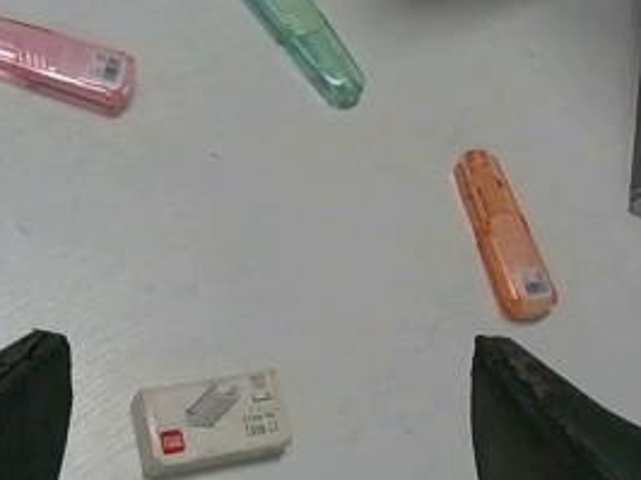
**Trimming one side off the image so that the small white staple box at <208, 423> is cut out, which side goes, the right or left?**
Left

**If this photo were mirrored left to right, would the small white staple box at <208, 423> end up on the left half?**
No

